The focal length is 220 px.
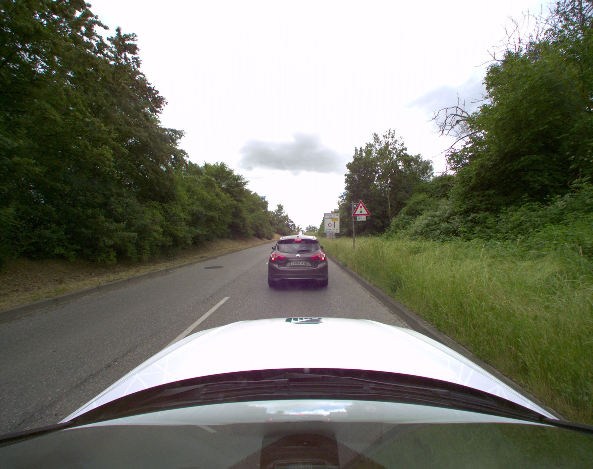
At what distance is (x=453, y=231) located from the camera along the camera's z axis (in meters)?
13.3

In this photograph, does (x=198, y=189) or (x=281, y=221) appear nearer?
(x=198, y=189)

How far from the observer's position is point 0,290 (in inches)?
205

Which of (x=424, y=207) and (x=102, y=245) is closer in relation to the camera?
(x=102, y=245)

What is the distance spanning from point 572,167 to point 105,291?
20.0 metres

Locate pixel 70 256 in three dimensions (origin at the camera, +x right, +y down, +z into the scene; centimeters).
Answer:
(-778, 76, 751)

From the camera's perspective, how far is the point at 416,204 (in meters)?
21.7

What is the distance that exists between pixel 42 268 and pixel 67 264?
0.71 meters

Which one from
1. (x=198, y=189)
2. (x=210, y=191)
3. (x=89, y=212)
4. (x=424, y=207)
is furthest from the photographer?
(x=424, y=207)

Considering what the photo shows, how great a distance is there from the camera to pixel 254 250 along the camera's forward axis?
20599mm

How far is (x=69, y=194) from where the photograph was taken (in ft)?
25.2

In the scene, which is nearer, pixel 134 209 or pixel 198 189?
pixel 134 209

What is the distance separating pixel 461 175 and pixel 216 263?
15694 mm

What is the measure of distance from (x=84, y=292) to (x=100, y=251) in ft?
12.0

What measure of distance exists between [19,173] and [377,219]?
29722 mm

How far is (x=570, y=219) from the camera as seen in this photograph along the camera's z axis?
7006 mm

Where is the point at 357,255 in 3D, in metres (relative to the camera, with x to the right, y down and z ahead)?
(2.29, 0.90, 9.01)

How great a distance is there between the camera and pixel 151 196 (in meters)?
12.0

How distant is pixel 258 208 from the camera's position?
131 ft

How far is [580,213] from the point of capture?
24.7 feet

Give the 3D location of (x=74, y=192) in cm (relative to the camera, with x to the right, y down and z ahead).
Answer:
(-793, -141, 777)

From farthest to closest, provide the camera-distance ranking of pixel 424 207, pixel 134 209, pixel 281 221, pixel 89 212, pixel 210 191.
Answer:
pixel 281 221, pixel 424 207, pixel 210 191, pixel 134 209, pixel 89 212

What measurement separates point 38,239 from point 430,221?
61.3 feet
